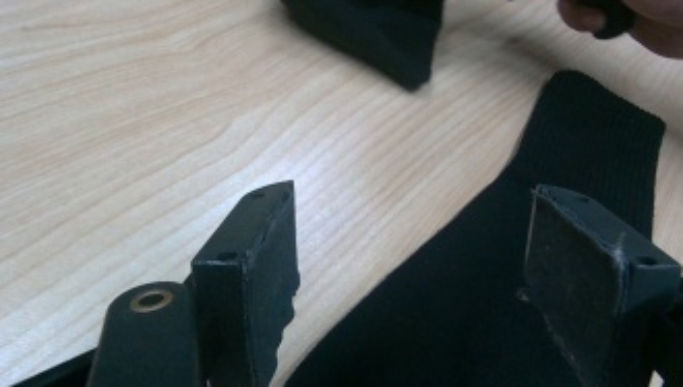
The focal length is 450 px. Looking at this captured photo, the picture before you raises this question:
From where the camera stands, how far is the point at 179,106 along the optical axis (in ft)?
0.650

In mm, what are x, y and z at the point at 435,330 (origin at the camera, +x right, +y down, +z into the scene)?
(33, 48, 155)

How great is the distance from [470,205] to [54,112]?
173 millimetres

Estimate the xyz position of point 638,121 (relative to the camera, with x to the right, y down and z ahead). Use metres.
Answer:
(0.178, -0.044, 0.257)

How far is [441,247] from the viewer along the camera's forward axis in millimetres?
178

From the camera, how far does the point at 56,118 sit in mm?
182

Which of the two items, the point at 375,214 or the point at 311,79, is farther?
the point at 311,79

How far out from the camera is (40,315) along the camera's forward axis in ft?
0.450

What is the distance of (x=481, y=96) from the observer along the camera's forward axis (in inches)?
9.79

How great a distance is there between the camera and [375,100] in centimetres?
22.7

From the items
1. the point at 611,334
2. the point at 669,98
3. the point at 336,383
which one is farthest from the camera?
the point at 669,98

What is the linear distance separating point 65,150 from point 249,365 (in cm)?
13.7

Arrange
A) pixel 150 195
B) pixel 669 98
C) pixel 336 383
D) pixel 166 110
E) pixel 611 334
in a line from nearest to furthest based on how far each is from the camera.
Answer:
pixel 611 334
pixel 336 383
pixel 150 195
pixel 166 110
pixel 669 98

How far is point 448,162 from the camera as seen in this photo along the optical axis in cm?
21.0

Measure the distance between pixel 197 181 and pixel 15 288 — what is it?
0.214 feet

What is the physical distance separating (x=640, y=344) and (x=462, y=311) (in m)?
0.091

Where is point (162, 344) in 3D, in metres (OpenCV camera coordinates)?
(-0.024, 0.021, 0.062)

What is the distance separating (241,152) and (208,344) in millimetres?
121

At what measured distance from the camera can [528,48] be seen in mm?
292

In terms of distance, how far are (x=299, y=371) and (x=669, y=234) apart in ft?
0.634

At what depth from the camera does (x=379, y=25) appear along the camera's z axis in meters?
0.236

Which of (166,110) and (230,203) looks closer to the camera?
(230,203)
